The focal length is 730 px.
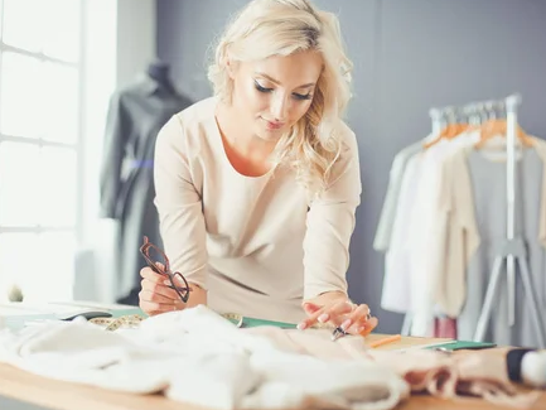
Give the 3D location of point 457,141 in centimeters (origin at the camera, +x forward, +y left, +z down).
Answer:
(243, -62, -21)

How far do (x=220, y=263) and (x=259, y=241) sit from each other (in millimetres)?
131

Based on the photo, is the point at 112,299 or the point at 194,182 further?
the point at 112,299

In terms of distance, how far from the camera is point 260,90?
1.43m

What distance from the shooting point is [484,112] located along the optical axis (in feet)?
8.33

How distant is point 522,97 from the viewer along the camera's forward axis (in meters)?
2.49

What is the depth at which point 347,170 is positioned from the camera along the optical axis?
150cm

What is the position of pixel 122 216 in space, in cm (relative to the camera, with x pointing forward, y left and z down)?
(271, 55, 4)

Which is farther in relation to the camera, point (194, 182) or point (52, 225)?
point (52, 225)

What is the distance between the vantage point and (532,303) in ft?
7.41

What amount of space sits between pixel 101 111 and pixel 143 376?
240 centimetres

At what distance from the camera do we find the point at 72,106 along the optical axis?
290 centimetres

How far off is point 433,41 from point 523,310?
1026 mm

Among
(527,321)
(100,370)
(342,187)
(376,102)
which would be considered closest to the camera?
(100,370)

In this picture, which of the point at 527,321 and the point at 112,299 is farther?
the point at 112,299

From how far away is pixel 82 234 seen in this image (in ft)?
9.58

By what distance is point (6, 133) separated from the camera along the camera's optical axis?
2.59 m

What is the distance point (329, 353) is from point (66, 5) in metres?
2.43

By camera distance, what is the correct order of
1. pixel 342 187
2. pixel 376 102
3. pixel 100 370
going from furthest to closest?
1. pixel 376 102
2. pixel 342 187
3. pixel 100 370

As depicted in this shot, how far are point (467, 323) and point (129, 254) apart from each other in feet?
4.04

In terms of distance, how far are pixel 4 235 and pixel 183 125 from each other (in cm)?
134

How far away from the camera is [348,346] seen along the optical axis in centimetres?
83

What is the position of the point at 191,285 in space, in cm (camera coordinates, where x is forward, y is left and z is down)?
(144, 16, 16)
